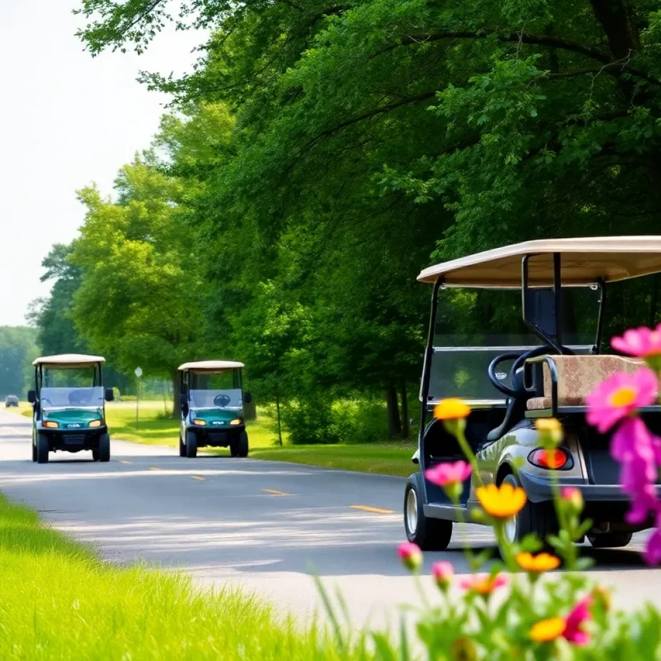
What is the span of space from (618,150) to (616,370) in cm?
2351

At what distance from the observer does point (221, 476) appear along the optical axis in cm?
5387

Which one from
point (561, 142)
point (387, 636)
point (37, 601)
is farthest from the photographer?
point (561, 142)

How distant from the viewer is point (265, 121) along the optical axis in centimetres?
5630

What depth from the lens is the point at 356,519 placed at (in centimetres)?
3226

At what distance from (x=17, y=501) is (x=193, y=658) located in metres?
29.0

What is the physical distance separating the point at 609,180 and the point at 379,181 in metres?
4.05

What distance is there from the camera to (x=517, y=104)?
39.7 meters

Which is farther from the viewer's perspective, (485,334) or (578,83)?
(578,83)

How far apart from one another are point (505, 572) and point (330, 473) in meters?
34.0

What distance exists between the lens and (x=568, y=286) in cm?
2588

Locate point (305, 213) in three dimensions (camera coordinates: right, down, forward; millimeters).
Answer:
(-475, -2172, 56421)

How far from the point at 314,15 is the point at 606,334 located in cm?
783

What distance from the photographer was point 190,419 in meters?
77.5

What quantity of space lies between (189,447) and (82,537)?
4847 cm

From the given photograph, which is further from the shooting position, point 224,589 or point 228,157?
point 228,157

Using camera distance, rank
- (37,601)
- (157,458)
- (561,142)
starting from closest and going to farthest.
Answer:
(37,601), (561,142), (157,458)

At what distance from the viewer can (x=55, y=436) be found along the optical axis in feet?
237

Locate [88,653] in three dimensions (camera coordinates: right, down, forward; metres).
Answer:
(-0.95, 1.27, 11.92)

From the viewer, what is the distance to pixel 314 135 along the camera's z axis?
50.3 metres

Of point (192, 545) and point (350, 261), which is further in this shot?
point (350, 261)

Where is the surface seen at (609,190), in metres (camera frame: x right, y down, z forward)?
(4.58, -2.30, 49.67)

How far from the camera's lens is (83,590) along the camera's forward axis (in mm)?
16745
